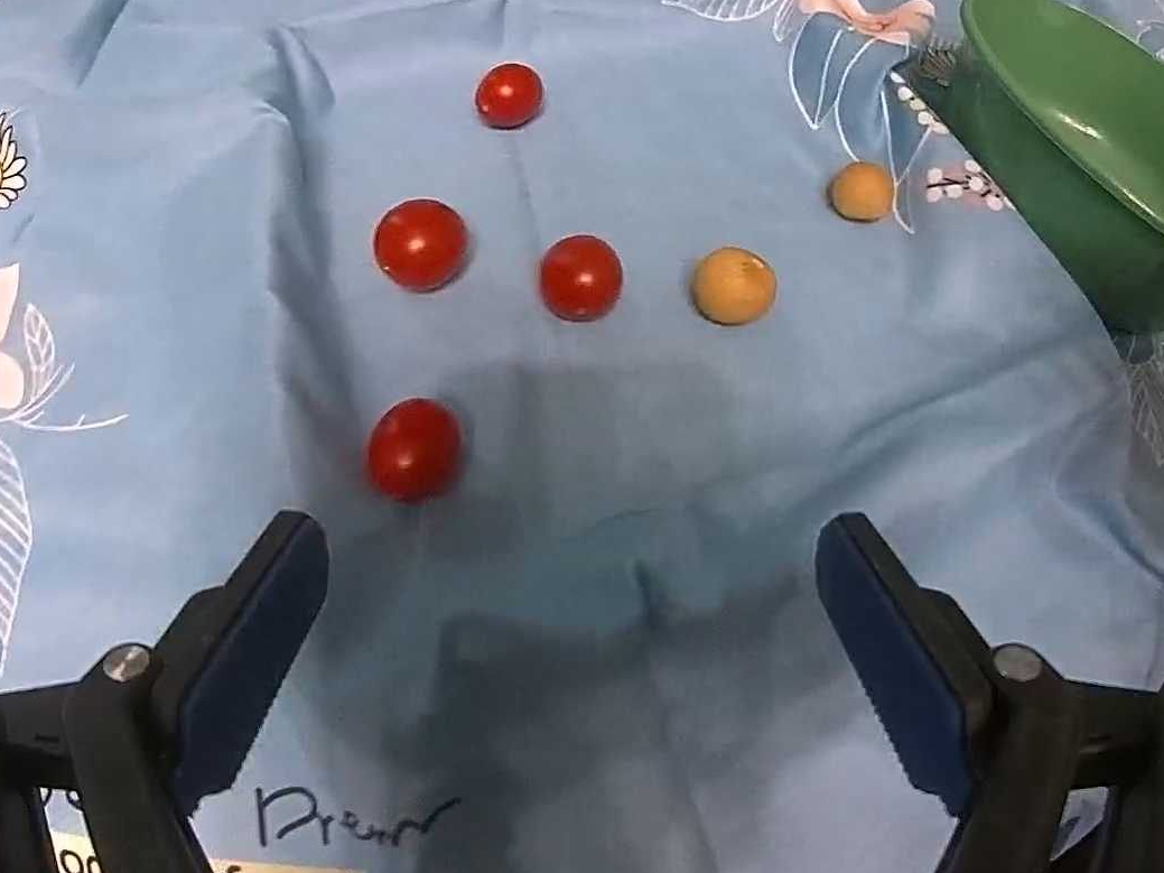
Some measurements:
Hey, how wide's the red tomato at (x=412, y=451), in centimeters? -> 2.6 cm
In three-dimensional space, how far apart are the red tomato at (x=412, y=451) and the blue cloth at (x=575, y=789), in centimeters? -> 9.7 cm
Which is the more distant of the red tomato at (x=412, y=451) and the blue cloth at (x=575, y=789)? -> the red tomato
